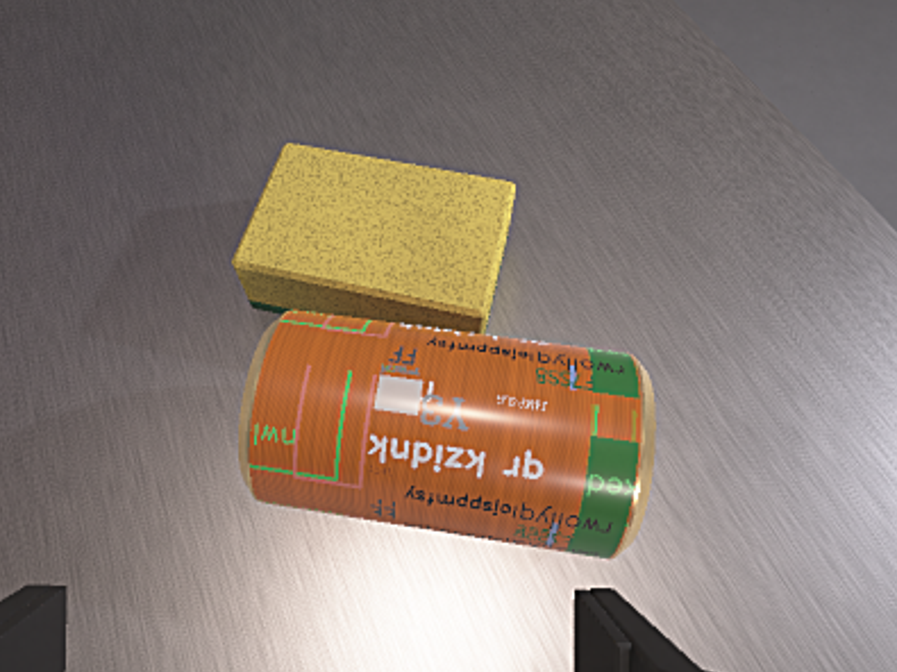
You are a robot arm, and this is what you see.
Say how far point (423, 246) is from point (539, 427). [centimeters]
9.6 cm

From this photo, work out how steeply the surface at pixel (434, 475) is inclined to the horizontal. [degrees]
45°

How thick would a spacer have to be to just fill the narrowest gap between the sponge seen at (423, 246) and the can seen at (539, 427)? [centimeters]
1.1 cm

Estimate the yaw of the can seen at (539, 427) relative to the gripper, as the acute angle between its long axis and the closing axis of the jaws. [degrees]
9°

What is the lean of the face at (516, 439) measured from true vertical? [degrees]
70°

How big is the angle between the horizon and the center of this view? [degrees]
62°

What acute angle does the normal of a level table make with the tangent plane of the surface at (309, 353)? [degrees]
79°

